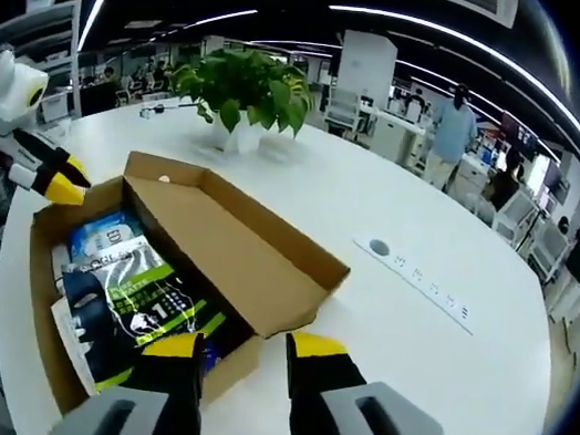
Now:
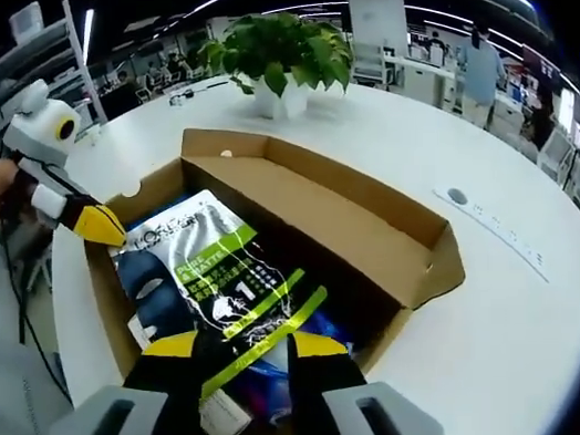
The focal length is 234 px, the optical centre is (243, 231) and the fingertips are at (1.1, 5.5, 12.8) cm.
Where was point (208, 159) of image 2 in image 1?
[146, 183]
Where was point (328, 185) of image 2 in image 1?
[248, 223]
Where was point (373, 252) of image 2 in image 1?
[254, 287]
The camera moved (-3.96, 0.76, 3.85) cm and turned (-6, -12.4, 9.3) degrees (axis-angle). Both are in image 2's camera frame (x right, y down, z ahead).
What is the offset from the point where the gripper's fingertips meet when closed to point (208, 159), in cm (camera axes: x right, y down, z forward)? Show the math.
Same point in image 1: (146, 183)
Lens distortion: too large to triangulate
Estimated depth ≈ 29.4 cm
Right of the camera ≈ -4.6 cm
Down from the camera ≈ -9.4 cm
From the fingertips = (right, down, depth) − fingertips = (-4.6, -9.4, 29.4) − (1.1, 5.5, 12.8) = (-5.7, -14.9, 16.6) cm
Between the fingers? no
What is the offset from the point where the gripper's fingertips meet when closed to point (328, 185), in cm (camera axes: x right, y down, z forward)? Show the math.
Same point in image 1: (248, 223)
Lens distortion: too large to triangulate
Estimated depth ≈ 29.5 cm
Right of the camera ≈ 11.3 cm
Down from the camera ≈ -6.2 cm
From the fingertips = (right, down, depth) − fingertips = (11.3, -6.2, 29.5) − (1.1, 5.5, 12.8) = (10.2, -11.7, 16.7) cm
Between the fingers? no
